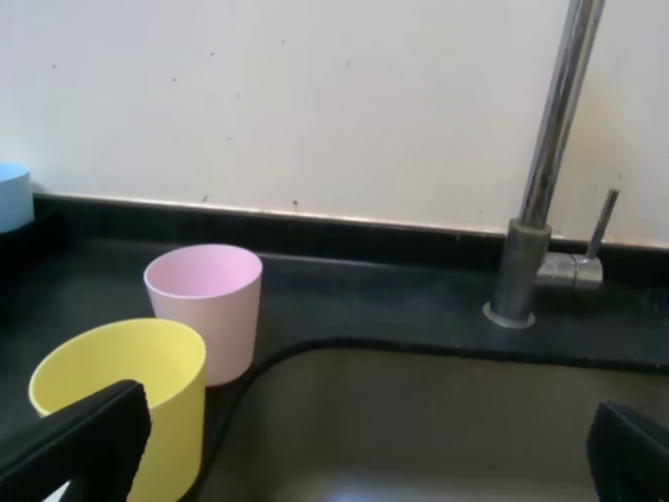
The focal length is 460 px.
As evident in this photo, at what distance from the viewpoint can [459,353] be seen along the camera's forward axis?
0.375m

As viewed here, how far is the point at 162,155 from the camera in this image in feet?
1.617

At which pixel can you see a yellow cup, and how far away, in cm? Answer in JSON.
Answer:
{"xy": [173, 434], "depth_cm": 22.6}

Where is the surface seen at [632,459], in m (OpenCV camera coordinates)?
(0.054, 0.038, 0.078)

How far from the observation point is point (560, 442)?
1.183ft

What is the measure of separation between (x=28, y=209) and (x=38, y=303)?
121 millimetres

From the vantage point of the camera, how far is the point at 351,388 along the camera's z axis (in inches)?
14.52

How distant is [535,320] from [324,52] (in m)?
0.321

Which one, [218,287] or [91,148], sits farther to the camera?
[91,148]

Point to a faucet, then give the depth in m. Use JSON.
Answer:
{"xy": [552, 183], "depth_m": 0.371}

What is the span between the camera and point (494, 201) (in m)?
0.472

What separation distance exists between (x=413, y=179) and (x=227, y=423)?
29.4 cm

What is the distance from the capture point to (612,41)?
0.404 metres

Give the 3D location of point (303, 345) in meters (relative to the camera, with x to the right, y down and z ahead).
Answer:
(-0.025, 0.077, 0.377)

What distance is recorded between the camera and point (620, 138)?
438 millimetres

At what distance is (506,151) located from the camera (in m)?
0.449

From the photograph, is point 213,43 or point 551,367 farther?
point 213,43

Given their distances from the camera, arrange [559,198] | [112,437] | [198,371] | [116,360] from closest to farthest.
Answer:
[112,437] < [198,371] < [116,360] < [559,198]

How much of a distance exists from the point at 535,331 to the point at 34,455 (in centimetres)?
40.3

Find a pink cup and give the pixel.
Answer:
(205,328)
